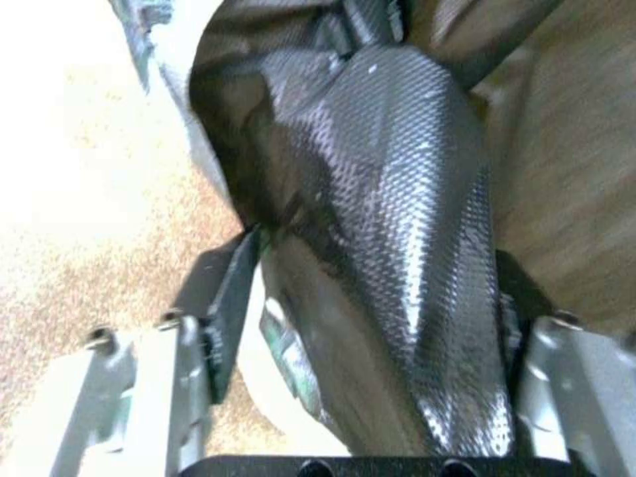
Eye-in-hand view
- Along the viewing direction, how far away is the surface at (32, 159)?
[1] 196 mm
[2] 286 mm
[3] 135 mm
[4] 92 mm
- 2
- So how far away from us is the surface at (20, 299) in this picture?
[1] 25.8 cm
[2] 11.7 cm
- 1
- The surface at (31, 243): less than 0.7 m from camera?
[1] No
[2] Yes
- 2
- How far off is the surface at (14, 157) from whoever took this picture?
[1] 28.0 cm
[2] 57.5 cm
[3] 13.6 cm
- 1
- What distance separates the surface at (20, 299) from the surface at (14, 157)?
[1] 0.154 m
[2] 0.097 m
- 2
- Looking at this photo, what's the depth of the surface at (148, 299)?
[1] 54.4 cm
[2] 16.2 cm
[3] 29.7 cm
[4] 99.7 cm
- 3
